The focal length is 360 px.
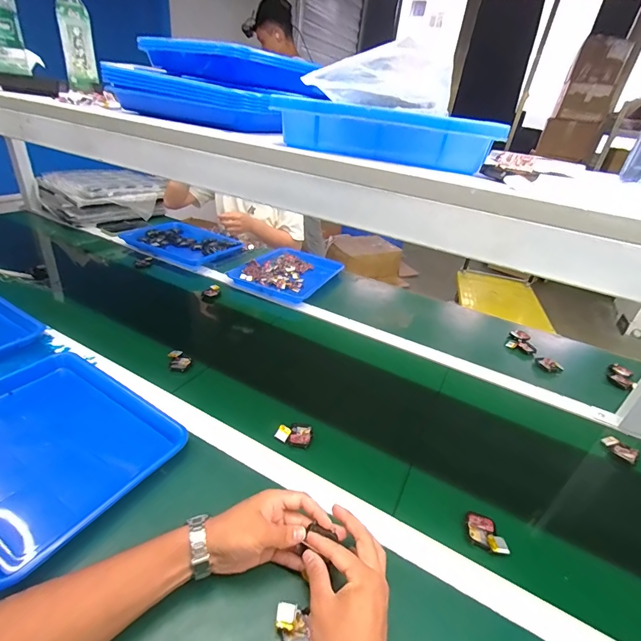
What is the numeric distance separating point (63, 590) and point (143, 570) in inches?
2.54

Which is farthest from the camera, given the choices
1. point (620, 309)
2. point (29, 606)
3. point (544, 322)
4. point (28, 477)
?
point (620, 309)

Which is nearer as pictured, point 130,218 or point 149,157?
point 149,157

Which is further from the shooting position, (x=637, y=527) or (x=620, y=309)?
(x=620, y=309)

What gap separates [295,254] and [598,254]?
95.1cm

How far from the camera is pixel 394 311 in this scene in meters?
1.017

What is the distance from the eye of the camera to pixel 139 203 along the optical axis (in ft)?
4.362

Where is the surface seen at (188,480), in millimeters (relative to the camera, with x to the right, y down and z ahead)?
(-180, 219, 494)

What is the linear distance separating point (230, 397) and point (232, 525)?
10.65 inches

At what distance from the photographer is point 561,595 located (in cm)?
42.6

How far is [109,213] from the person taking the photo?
126.2cm

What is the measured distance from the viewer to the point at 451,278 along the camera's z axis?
2499mm

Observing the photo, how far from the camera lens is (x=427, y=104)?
0.322 meters

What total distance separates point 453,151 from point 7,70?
2.612 ft

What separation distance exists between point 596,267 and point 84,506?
58.7cm

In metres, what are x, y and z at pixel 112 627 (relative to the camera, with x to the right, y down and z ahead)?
(-0.188, 0.277, 0.327)

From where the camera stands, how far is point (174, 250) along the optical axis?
109.6 centimetres

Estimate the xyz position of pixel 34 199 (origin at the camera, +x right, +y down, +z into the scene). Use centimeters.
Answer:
(-102.2, -43.3, 129.4)

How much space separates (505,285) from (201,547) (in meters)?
2.342

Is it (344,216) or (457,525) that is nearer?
(344,216)

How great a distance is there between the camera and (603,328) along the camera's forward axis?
2.286m

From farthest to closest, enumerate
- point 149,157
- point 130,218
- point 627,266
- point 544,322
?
point 544,322 → point 130,218 → point 149,157 → point 627,266

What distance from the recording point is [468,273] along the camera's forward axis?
96.01 inches
